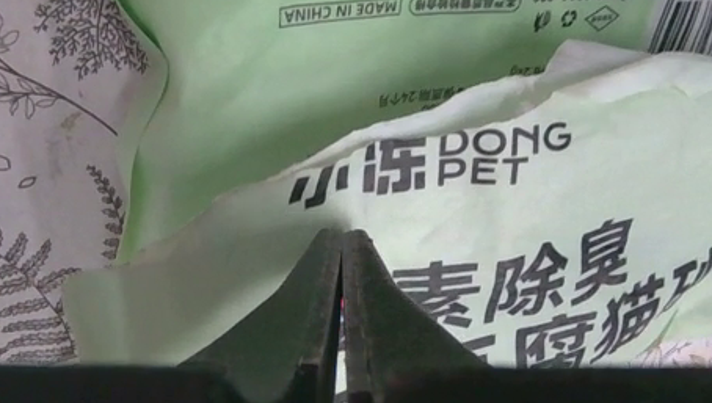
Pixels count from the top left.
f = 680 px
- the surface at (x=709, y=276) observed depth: 21.6 centimeters
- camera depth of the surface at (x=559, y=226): 16.9 centimeters
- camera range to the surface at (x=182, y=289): 15.6 centimeters
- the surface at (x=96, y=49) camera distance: 16.5 centimeters
